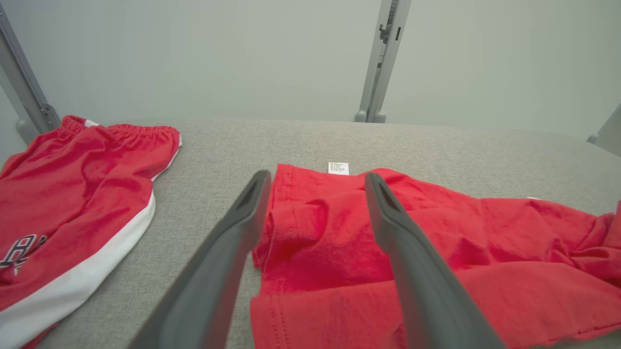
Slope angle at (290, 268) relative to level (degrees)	55 deg
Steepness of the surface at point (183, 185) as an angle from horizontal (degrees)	0 deg
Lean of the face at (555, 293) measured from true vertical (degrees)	70 deg
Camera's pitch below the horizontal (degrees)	39 deg
